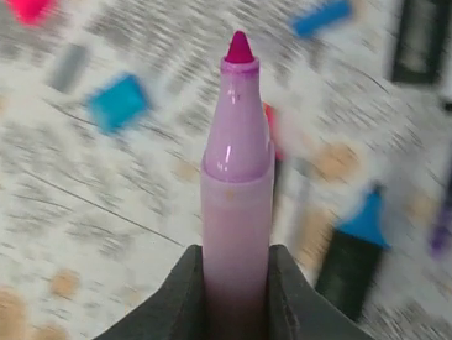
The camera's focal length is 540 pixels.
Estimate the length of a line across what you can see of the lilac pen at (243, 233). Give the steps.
Physical span ~ 1.4 cm
Endpoints: (202, 232), (269, 235)
Span in the image = sqrt((269 - 202)**2 + (235 - 232)**2) = 67 px
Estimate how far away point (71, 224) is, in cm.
32.0
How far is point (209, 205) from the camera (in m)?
0.109
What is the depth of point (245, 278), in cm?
11.5
